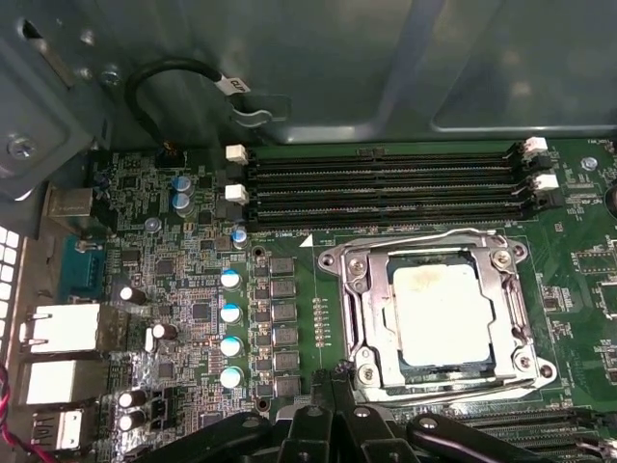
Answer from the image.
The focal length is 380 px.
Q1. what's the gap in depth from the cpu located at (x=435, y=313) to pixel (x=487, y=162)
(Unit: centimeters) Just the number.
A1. 2.8

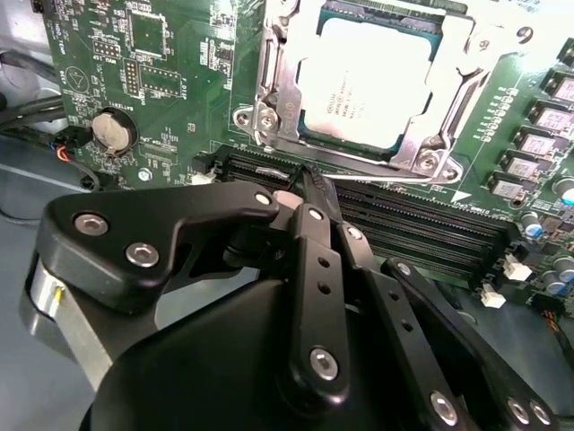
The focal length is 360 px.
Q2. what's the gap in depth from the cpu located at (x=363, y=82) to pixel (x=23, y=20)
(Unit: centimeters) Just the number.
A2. 4.3

